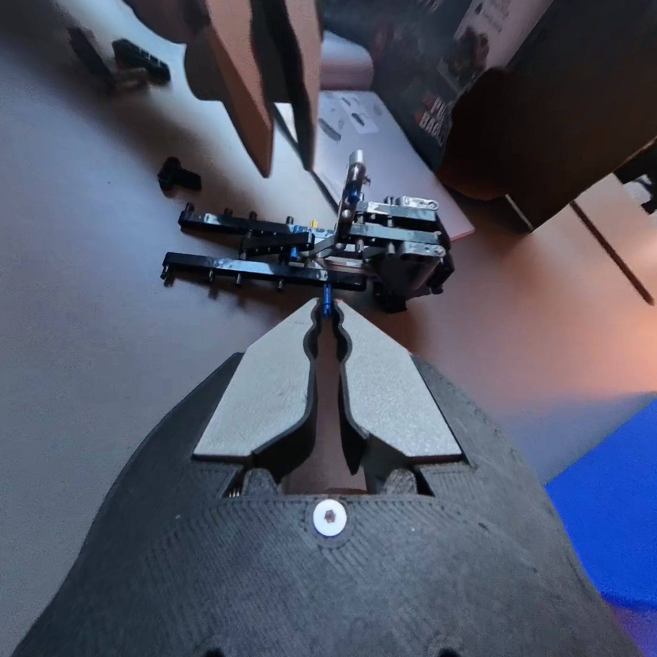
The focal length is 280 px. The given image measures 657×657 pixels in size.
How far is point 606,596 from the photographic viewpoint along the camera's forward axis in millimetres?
88

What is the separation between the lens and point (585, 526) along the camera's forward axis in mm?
124

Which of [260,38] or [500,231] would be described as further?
[500,231]

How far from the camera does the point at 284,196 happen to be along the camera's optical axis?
0.21 m

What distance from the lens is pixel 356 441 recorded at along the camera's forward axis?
0.235 feet

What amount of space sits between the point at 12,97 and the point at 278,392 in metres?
0.26

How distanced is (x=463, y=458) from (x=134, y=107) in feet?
0.95

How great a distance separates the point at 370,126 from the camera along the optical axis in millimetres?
274

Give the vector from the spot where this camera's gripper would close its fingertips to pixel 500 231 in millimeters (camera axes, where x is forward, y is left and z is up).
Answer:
(124, -173, 83)

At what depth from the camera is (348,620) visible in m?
0.04

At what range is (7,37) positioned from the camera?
0.19 m

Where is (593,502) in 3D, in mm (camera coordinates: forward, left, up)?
(139, -133, -88)

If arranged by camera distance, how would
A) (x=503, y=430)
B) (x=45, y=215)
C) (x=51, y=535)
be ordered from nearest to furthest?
(x=51, y=535) → (x=45, y=215) → (x=503, y=430)

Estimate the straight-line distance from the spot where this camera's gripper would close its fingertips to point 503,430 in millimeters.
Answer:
151

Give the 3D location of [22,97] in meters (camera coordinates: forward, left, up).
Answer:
(0.176, 0.195, 0.147)

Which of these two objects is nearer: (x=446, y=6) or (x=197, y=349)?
(x=197, y=349)

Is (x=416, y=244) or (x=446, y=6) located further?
(x=446, y=6)

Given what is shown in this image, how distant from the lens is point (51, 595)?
102 mm

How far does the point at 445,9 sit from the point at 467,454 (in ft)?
1.06

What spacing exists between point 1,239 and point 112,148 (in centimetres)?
8.7

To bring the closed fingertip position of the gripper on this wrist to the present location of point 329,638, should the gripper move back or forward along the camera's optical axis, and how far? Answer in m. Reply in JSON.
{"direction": "back", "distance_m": 0.115}

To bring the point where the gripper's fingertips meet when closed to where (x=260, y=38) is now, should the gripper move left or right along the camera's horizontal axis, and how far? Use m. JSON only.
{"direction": "left", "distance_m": 0.040}

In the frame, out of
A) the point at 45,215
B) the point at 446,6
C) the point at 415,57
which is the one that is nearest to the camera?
the point at 45,215

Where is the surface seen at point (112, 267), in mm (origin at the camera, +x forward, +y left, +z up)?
(153, 120, 34)

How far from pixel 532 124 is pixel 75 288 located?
34.2 centimetres

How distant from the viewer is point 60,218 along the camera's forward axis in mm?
154

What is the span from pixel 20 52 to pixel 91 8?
8.3 centimetres
